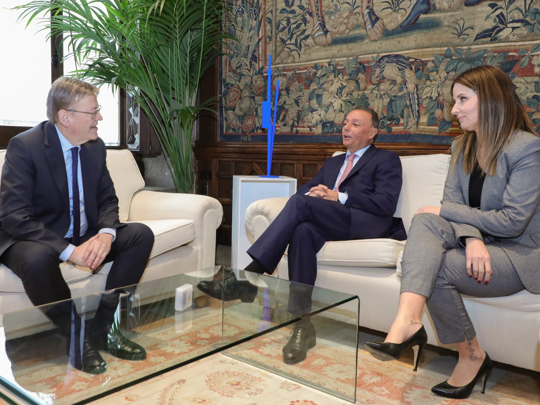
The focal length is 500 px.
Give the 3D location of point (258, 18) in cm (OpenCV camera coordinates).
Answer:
(-9, -143, 392)

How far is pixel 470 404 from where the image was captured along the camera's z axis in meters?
1.79

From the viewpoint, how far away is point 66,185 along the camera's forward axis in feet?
7.27

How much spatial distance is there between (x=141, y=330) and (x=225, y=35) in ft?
9.35

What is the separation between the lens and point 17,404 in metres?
0.98

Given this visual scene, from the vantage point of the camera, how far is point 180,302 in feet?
5.79

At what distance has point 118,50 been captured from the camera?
3.93 meters

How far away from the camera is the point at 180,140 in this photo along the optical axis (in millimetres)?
3891

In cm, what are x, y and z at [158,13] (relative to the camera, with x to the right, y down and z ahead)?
(-79, -135, 357)

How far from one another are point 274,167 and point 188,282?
216 cm

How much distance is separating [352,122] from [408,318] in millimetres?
1493

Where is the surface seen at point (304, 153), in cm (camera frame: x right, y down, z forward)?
(25, -37, 376)

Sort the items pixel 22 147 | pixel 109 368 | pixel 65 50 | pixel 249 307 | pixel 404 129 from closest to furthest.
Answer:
pixel 109 368
pixel 249 307
pixel 22 147
pixel 404 129
pixel 65 50

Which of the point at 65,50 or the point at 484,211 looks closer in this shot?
the point at 484,211

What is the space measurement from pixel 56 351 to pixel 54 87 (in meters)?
1.33

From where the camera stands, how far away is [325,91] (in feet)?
11.8

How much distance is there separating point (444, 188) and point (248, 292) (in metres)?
0.94

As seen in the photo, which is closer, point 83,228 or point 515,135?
point 515,135

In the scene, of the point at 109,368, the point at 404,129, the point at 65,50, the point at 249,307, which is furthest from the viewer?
the point at 65,50

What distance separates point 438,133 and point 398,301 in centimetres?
136

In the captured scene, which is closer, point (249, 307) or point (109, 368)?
point (109, 368)

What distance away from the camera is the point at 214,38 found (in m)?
3.85

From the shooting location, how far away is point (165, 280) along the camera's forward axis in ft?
6.39
